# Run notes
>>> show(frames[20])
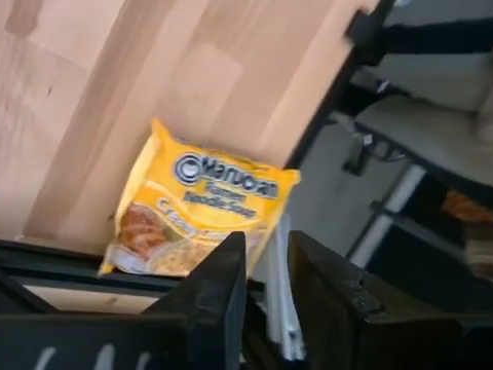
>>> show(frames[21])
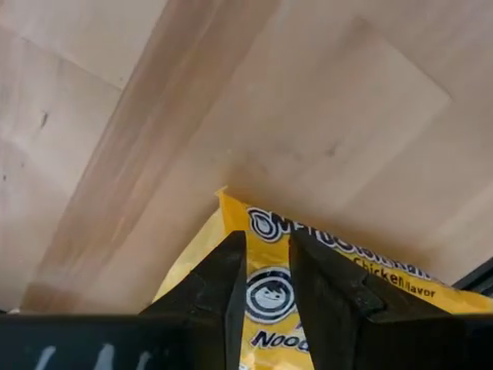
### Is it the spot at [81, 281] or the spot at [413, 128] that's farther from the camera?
the spot at [81, 281]

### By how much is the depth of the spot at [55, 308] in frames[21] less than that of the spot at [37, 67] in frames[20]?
1.3 in

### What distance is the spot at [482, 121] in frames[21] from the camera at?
4.7 in

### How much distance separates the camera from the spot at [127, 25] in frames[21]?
3.5 in

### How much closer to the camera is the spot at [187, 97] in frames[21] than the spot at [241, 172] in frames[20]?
6.1 in

